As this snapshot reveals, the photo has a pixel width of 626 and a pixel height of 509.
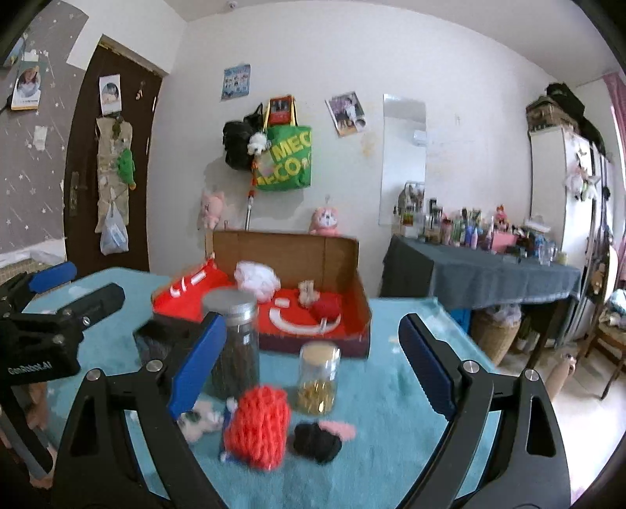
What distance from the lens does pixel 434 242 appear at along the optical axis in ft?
4.062

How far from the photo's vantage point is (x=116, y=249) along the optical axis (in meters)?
1.182

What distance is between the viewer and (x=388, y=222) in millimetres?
1477

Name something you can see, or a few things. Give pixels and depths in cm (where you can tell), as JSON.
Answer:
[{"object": "narrow mirror", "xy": [403, 157]}, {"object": "white wardrobe", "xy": [563, 219]}, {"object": "green tote bag", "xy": [286, 159], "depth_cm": 126.1}, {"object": "dressing table", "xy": [481, 270], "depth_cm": 80.8}]

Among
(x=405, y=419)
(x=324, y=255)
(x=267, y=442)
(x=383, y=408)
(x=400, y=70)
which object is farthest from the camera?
(x=400, y=70)

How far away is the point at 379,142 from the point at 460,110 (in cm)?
71.2

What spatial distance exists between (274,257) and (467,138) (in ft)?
5.267

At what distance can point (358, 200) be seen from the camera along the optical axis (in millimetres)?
1469

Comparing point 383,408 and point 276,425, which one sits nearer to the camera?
point 276,425

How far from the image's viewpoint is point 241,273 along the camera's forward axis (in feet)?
1.631

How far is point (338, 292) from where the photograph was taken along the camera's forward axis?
57.4cm

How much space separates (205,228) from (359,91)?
4.649ft

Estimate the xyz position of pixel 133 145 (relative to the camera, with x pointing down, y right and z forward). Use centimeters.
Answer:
(-77.3, -131.6, 131.3)

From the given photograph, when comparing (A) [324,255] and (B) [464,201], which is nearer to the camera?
(A) [324,255]

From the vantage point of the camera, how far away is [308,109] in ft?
4.527

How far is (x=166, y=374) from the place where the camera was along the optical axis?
6.2 cm

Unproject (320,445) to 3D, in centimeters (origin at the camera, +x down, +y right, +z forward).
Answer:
(17.2, 0.9, 16.2)

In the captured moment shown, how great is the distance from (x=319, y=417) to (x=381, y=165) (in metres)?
1.459
